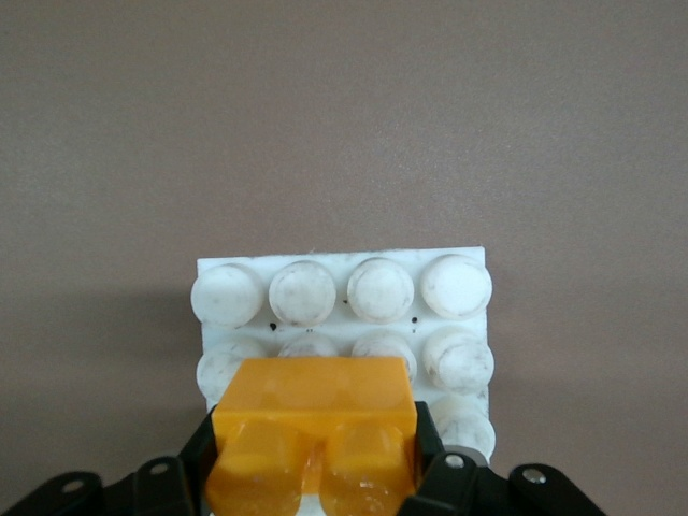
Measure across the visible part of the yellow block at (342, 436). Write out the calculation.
Real size ≈ 6.0 cm
Edges: (216, 436), (414, 436)
Size in pixels = 414 - 216 = 198 px
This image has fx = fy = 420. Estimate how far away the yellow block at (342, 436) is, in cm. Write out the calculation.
Distance = focal length * real size / size in pixels = 420 * 6.0 / 198 = 12.7 cm
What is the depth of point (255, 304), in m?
0.17
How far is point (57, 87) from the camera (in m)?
0.18
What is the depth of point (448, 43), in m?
0.18
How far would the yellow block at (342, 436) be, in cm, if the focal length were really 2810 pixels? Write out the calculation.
Distance = focal length * real size / size in pixels = 2810 * 6.0 / 198 = 85.2 cm
